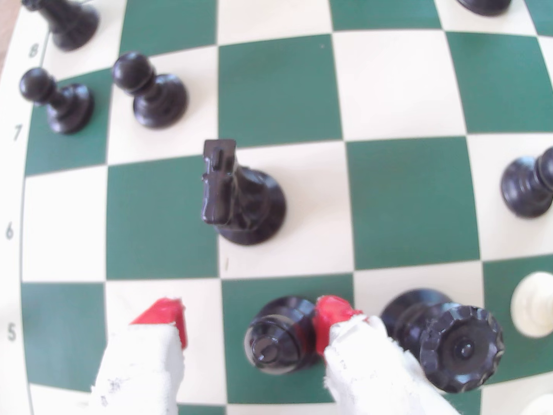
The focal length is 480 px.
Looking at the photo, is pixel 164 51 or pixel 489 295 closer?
pixel 489 295

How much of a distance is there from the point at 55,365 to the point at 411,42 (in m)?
0.159

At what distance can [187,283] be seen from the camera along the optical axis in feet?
0.442

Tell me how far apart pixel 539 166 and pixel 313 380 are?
0.085 m

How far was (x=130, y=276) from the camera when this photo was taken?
138 mm

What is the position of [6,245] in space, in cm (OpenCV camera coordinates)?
(-9.9, 1.4, 14.7)

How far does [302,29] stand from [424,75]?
0.138ft

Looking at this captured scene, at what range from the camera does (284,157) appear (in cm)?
13.8

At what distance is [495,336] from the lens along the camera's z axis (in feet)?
0.244

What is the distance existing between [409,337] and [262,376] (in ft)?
0.153

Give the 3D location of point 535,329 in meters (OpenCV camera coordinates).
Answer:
(0.074, 0.035, 0.113)

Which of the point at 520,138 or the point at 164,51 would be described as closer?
the point at 520,138

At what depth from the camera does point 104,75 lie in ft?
0.503

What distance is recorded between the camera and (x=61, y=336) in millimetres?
138

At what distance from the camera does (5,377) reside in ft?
0.452

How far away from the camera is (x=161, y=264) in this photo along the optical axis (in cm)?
13.7

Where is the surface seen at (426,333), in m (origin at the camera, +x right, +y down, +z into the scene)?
(0.027, 0.022, 0.079)

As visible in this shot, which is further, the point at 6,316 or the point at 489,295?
the point at 6,316

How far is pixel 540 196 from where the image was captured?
114 mm

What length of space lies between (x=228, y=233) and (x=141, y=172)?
0.119ft

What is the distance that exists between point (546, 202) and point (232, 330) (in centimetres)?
9.8
